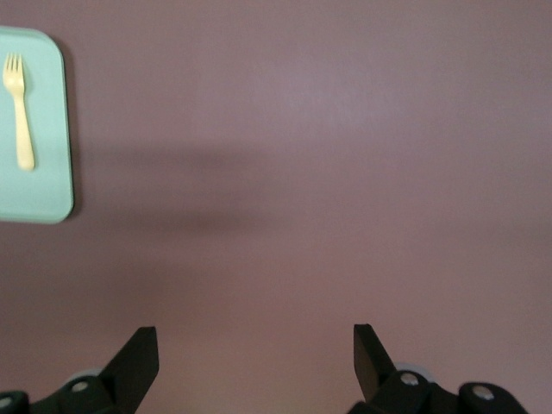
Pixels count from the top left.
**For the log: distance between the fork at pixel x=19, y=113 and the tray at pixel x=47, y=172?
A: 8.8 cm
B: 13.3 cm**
A

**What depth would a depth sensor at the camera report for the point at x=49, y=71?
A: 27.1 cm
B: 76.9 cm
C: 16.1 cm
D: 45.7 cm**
D

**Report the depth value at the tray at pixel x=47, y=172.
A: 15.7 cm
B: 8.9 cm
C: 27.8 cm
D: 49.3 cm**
D

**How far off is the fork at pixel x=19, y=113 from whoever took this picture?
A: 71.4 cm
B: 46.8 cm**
B

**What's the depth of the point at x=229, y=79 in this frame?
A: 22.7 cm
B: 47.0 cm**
B

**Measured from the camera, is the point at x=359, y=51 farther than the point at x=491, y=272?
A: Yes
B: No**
B

